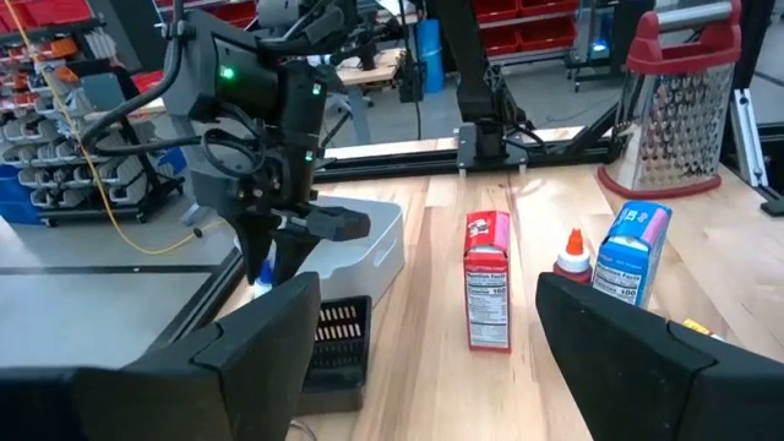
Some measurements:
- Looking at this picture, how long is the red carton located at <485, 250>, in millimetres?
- 137 mm
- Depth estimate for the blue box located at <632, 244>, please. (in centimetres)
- 31.3 cm
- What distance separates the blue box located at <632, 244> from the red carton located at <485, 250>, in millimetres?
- 115 mm
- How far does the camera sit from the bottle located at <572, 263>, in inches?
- 14.1 in
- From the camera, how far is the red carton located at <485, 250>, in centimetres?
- 33.9 cm
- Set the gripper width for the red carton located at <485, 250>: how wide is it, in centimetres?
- 3.7 cm
